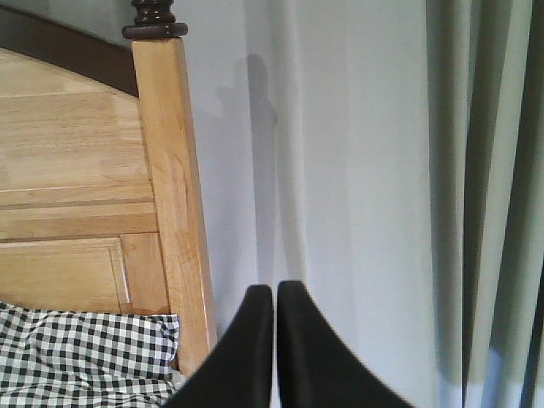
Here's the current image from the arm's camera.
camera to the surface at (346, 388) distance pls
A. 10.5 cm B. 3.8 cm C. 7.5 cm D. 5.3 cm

C.

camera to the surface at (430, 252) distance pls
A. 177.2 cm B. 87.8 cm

B.

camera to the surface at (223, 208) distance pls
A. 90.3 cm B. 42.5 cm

A.

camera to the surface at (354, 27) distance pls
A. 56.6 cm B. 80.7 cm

B.

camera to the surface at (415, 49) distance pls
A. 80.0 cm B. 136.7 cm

A.

